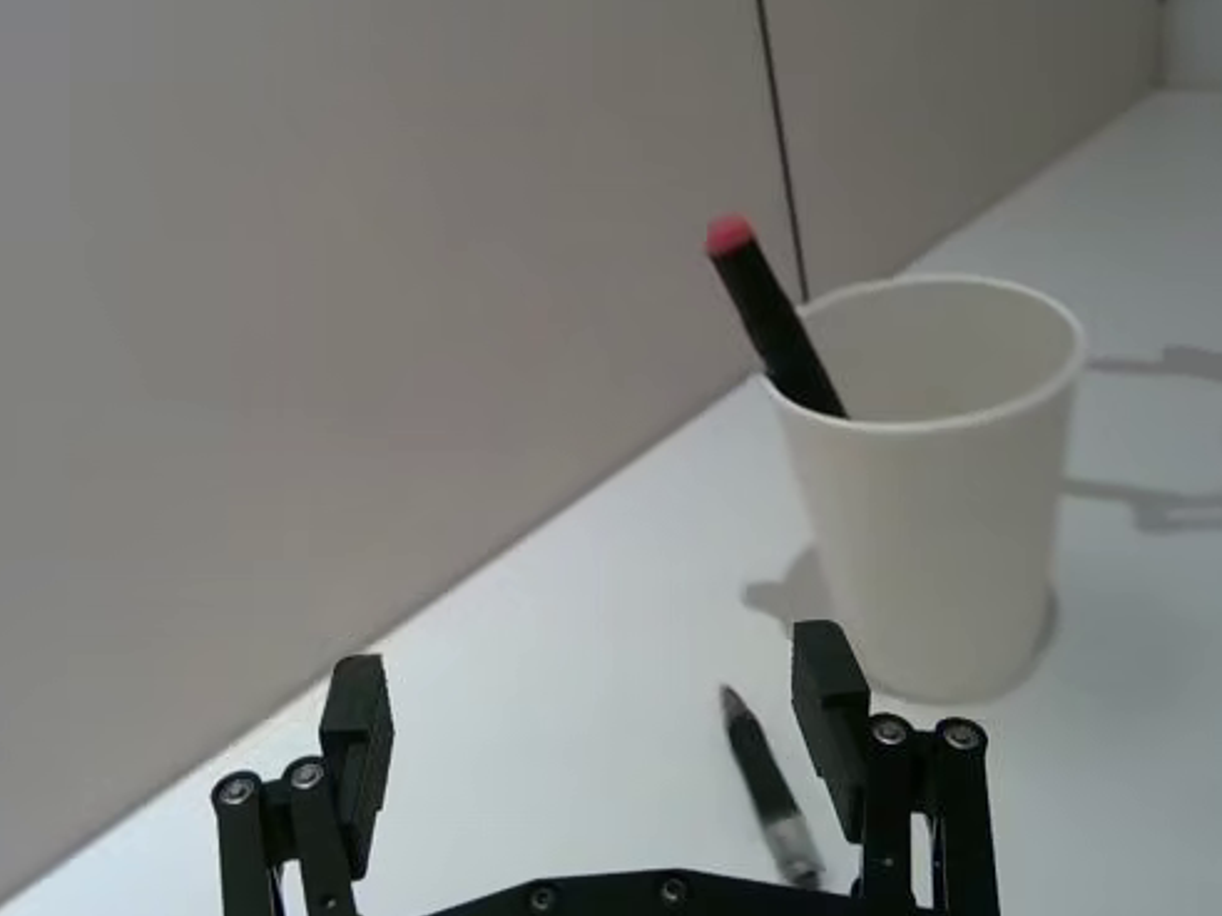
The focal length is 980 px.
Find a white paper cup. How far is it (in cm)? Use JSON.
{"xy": [932, 491], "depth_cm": 25.7}
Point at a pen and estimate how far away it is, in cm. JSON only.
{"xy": [792, 367], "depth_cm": 28.0}
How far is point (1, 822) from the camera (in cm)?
31.0
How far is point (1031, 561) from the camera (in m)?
0.282
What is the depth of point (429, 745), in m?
0.339
